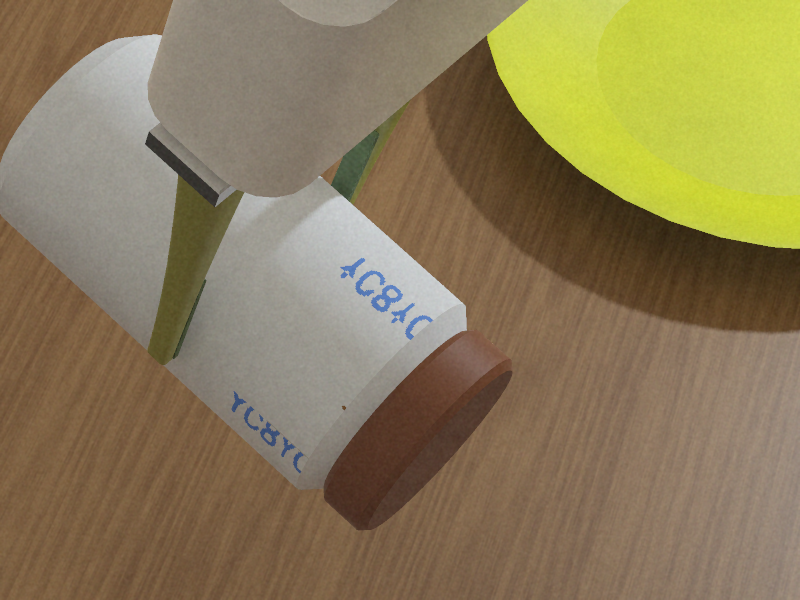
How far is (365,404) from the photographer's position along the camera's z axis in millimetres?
668

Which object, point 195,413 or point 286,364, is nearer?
point 286,364

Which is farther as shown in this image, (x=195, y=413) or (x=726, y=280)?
(x=726, y=280)

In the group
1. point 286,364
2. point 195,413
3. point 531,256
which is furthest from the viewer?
point 531,256

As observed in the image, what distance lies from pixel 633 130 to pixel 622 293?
2.75 inches

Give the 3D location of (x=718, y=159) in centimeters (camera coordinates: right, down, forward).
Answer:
(10.5, -4.6, 91.4)

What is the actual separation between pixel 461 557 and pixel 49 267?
161 millimetres

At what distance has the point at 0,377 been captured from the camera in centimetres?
82.2

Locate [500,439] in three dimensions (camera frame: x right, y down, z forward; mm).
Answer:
(30, 42, 829)

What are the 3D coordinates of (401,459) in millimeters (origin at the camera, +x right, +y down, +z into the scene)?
(0, 38, 666)

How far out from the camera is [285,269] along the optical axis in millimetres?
672

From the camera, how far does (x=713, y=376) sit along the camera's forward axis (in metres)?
0.856

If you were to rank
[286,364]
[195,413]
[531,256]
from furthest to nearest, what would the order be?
[531,256] > [195,413] > [286,364]

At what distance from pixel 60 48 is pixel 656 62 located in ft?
0.659

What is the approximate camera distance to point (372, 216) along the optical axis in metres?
0.883

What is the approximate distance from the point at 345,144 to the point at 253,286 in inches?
3.71

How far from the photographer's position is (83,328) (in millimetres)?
838

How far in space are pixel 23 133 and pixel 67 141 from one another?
0.045 ft

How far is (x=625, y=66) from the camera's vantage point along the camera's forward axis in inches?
36.93

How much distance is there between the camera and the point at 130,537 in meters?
0.789

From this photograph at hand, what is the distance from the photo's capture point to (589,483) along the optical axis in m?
0.822

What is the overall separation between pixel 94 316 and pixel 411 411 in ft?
0.660

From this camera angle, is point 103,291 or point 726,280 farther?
point 726,280
